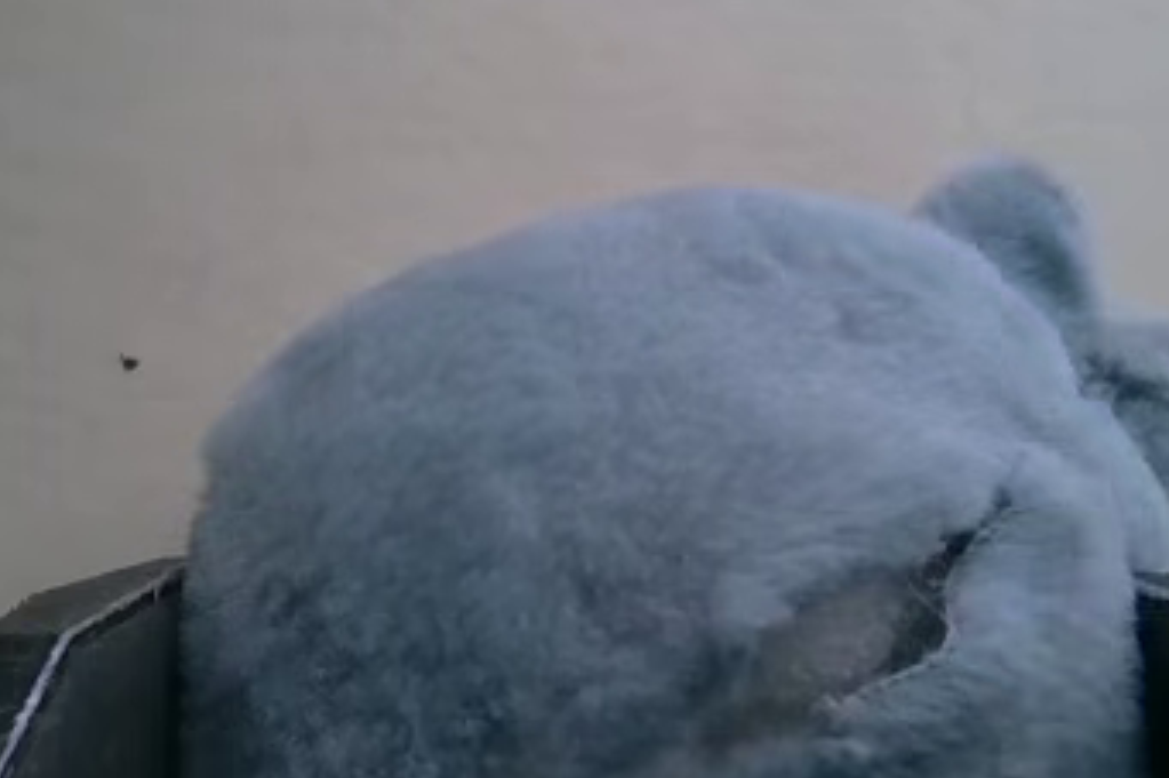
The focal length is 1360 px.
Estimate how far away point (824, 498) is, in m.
0.081
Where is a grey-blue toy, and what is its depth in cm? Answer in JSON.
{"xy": [666, 700], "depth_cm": 7.8}
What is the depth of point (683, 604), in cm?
7.9
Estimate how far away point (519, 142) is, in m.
0.144
